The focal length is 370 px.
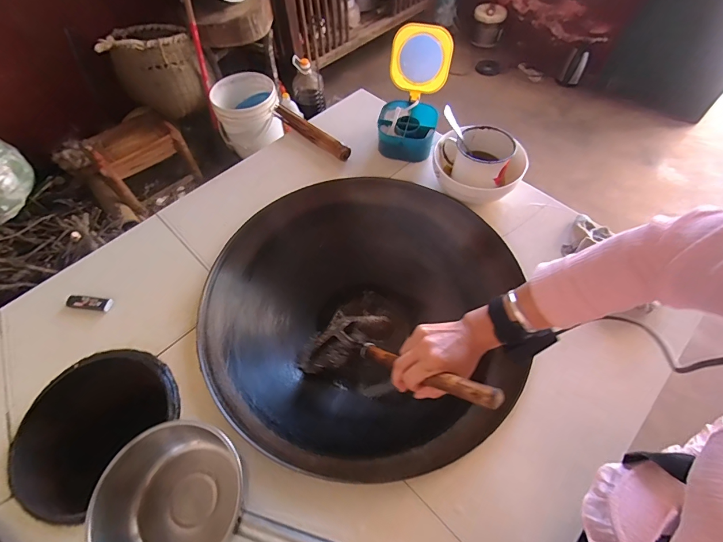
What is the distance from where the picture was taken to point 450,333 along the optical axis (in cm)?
49.5

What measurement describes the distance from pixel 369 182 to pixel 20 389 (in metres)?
0.72

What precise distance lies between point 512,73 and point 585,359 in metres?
2.48

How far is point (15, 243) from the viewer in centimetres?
140.1

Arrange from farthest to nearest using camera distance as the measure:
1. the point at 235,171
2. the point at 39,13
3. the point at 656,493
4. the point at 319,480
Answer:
the point at 39,13, the point at 235,171, the point at 319,480, the point at 656,493

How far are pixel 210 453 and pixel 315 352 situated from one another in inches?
9.60

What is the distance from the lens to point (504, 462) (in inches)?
19.80

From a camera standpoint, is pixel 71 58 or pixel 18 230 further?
pixel 71 58

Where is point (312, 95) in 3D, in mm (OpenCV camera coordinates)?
(-291, -1037, 2167)

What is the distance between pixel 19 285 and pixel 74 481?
119.0 cm

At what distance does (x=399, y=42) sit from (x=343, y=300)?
1.914 ft

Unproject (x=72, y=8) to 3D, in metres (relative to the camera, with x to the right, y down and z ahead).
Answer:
(-1.364, -1.241, 1.730)

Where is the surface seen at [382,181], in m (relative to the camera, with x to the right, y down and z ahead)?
(0.046, -0.195, 0.797)

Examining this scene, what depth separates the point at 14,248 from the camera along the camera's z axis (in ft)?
4.55

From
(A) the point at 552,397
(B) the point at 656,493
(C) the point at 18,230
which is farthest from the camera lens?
(C) the point at 18,230

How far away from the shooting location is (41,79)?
180.3 cm

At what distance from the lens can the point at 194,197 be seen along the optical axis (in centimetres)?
79.2

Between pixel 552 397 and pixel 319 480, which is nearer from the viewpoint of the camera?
pixel 319 480

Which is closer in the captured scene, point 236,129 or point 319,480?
point 319,480

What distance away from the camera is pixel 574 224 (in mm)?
718

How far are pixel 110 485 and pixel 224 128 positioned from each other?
5.878 ft

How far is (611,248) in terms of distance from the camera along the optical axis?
368 millimetres

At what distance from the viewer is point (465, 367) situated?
0.47 meters
